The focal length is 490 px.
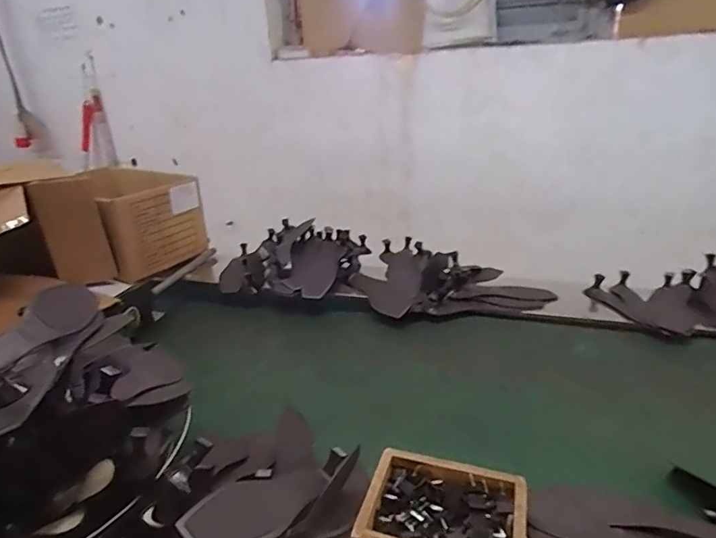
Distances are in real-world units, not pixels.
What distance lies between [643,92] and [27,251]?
6.398ft

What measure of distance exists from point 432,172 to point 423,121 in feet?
0.68

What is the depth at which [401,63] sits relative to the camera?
1.94m

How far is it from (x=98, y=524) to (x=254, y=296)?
725 millimetres

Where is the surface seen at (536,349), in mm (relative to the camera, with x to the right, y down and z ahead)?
(336, 151, 938)

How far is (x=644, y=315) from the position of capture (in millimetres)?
1113

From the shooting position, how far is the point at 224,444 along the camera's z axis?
2.487 feet

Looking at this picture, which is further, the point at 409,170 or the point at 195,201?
the point at 409,170

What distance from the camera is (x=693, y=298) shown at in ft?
3.59

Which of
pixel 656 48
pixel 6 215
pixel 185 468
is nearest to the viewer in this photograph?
pixel 185 468

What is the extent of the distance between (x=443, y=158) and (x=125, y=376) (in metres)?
1.63

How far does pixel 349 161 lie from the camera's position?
2093mm

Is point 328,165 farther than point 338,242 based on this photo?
Yes

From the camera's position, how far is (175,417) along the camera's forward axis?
68.0 cm

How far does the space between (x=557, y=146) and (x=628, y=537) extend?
5.034 feet

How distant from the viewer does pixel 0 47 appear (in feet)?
6.15

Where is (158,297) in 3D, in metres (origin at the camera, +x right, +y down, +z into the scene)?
(-0.544, 0.076, 1.310)

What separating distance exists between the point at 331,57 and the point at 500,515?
5.917 ft

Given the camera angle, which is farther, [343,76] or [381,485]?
[343,76]

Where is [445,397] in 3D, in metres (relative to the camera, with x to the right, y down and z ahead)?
(0.162, 0.241, 0.924)

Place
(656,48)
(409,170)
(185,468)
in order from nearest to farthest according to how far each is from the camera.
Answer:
(185,468) → (656,48) → (409,170)

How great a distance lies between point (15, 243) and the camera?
1.17m

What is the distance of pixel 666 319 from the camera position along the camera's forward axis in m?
1.09
